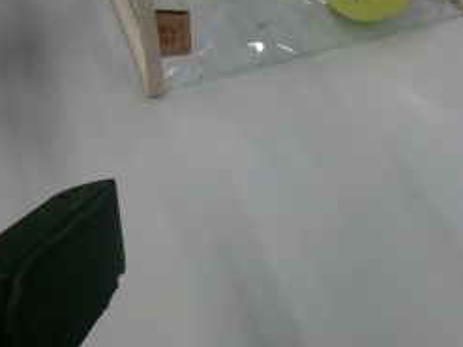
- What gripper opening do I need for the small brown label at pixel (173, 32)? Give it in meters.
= 0.016
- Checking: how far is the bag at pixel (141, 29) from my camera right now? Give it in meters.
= 0.207
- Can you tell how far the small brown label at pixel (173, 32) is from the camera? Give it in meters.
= 0.217
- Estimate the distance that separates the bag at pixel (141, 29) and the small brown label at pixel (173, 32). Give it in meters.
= 0.017
